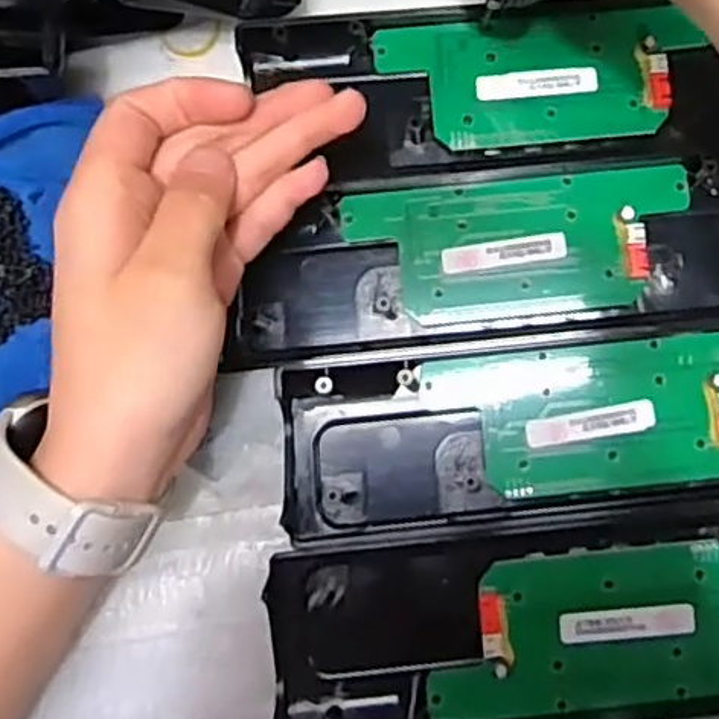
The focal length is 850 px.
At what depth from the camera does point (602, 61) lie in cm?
33.0

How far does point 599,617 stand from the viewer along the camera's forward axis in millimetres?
317

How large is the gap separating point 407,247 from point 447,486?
94 millimetres

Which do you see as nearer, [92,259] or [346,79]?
[92,259]

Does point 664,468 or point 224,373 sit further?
point 224,373

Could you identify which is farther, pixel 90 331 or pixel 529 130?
pixel 529 130

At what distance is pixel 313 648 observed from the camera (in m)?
0.34

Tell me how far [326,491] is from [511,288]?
0.10 metres

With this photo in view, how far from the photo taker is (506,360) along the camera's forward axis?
0.33 meters

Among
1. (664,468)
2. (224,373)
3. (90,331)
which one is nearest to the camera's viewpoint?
(90,331)

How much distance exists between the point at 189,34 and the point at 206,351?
17.3 cm

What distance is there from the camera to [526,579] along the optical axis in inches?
12.61

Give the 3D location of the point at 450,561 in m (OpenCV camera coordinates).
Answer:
(0.035, 0.075, 0.332)

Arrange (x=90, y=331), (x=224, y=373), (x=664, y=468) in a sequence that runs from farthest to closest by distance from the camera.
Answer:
(x=224, y=373) > (x=664, y=468) > (x=90, y=331)

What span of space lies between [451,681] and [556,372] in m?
0.12

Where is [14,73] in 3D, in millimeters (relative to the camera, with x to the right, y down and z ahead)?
(-124, -104, 320)

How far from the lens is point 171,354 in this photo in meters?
0.26

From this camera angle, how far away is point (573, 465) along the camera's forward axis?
1.057 feet

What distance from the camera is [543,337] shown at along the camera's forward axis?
12.94 inches

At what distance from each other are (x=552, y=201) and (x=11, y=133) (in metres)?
0.22

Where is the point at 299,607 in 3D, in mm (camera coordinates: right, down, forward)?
(-20, 90, 336)

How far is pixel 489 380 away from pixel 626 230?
0.260 ft

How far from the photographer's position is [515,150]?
1.111ft
